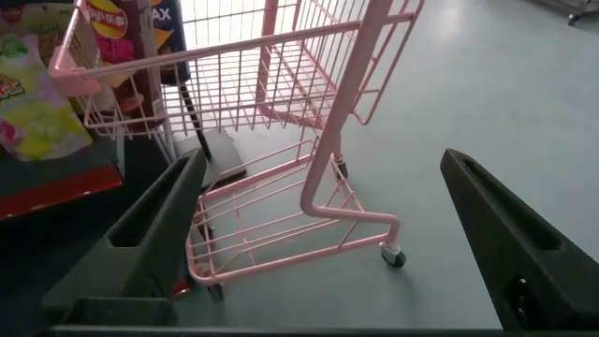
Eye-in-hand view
depth of the maroon can at (116, 28) (centimetres)	35.5
depth of the surface at (458, 256) (centimetres)	102.4
depth of the surface at (516, 132) (centimetres)	141.3
depth of the surface at (352, 280) (centimetres)	96.8
